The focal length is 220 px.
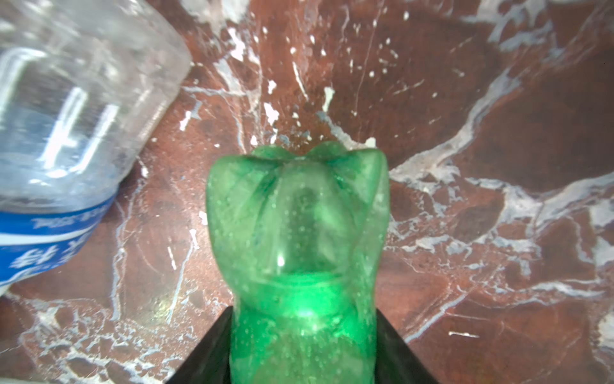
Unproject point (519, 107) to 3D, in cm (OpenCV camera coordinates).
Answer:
(9.9, -3.6, 9.7)

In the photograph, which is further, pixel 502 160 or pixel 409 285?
pixel 409 285

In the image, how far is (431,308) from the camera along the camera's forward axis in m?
0.128

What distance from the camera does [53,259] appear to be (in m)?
0.096

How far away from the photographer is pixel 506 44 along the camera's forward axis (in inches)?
3.58

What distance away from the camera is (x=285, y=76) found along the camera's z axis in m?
0.102

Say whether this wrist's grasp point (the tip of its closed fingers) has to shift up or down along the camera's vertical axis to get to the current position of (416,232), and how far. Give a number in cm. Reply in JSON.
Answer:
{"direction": "up", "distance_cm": 3.1}

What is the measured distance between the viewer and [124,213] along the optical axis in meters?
0.129

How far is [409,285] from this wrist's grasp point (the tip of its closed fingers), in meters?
0.072

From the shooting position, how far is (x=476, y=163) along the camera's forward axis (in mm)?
105

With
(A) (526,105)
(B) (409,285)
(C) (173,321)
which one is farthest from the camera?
(C) (173,321)

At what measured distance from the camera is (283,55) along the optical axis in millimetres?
99

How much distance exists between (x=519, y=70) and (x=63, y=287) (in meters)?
0.287

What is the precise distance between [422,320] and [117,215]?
7.62 inches

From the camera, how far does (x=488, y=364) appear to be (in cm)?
13.6

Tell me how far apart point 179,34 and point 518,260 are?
7.94 inches

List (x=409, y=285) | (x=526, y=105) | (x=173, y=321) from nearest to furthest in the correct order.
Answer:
(x=526, y=105), (x=409, y=285), (x=173, y=321)

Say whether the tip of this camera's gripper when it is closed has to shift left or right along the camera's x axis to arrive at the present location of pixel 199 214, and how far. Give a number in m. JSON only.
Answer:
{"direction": "left", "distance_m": 0.056}

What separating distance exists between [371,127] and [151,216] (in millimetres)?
132

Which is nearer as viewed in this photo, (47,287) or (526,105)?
(526,105)

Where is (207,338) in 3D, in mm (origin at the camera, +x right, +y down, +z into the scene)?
(-32, 46, 74)

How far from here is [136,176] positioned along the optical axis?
0.122m

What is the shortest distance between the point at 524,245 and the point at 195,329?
0.665ft

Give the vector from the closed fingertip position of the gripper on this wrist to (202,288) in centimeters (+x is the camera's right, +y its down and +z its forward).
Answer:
(-6.1, 0.6, 4.5)

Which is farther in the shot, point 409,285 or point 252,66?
point 409,285

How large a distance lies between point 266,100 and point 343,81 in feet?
0.123

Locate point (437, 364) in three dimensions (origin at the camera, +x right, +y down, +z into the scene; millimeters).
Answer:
(89, 103, 139)
